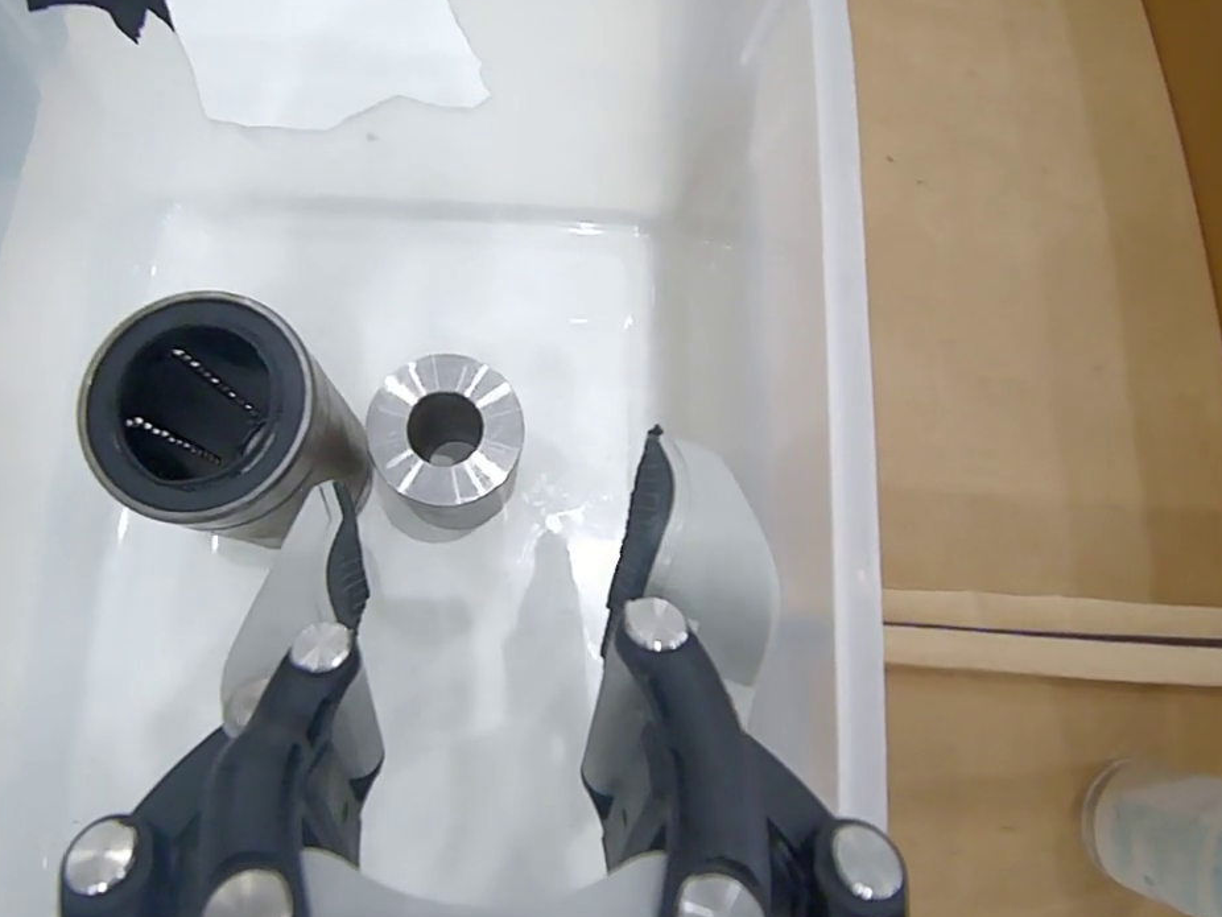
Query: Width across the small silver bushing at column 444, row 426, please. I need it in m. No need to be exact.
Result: 0.04 meters
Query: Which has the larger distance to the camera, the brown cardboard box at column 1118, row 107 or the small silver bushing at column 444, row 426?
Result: the brown cardboard box
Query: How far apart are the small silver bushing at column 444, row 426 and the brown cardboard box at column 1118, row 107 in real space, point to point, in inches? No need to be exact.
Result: 12 inches
